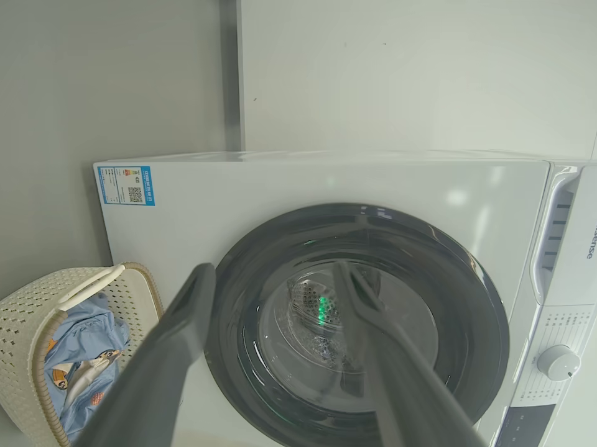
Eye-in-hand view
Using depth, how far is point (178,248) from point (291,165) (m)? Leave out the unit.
0.213
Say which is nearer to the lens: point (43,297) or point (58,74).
point (43,297)
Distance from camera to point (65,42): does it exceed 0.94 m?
no
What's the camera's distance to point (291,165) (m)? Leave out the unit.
0.394
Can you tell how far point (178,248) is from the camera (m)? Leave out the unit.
0.451
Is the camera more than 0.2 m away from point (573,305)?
yes
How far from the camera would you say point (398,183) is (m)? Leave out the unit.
0.386
